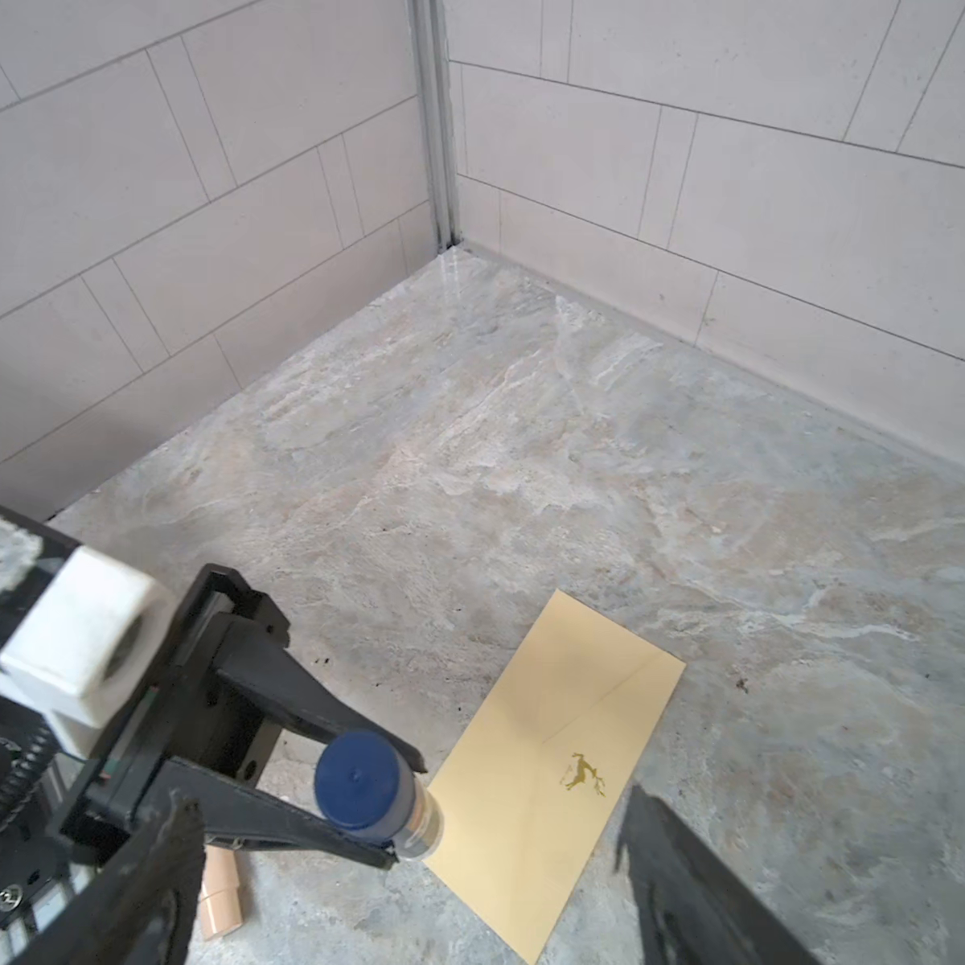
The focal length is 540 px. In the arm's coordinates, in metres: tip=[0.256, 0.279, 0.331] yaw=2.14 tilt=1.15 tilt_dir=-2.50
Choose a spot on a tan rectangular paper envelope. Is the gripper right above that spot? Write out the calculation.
Tan rectangular paper envelope: at (527, 786)
Going straight down, the gripper lands at: (485, 943)
Offset right in the picture ~ 0.038 m
Offset up in the picture ~ 0.084 m
Picture right, in the arm's axes = (cos(yaw), sin(yaw)) = (cos(2.14), sin(2.14)) = (-0.539, 0.842)
Picture up, in the arm's axes = (-sin(yaw), cos(yaw)) = (-0.842, -0.539)
Move = offset right * picture right + offset up * picture up = 0.038 * (-0.539, 0.842) + 0.084 * (-0.842, -0.539) = (-0.091, -0.013) m
Goal = tip + move = (0.256, 0.279) + (-0.091, -0.013) = (0.165, 0.266) m
Distance to move = sqrt((-0.091)**2 + (-0.013)**2) = 0.092 m
Lined up (within 0.02 m)? 0.092 >= 0.02, so no
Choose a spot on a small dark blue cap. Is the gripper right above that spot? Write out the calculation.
Small dark blue cap: at (367, 792)
Going straight down, the gripper lands at: (485, 943)
Offset right in the picture ~ -0.019 m
Offset up in the picture ~ 0.020 m
Picture right, in the arm's axes = (cos(yaw), sin(yaw)) = (cos(2.14), sin(2.14)) = (-0.539, 0.842)
Picture up, in the arm's axes = (-sin(yaw), cos(yaw)) = (-0.842, -0.539)
Move = offset right * picture right + offset up * picture up = -0.019 * (-0.539, 0.842) + 0.020 * (-0.842, -0.539) = (-0.007, -0.027) m
Goal = tip + move = (0.256, 0.279) + (-0.007, -0.027) = (0.249, 0.252) m
Distance to move = sqrt((-0.007)**2 + (-0.027)**2) = 0.028 m
Lined up (within 0.02 m)? 0.028 >= 0.02, so no
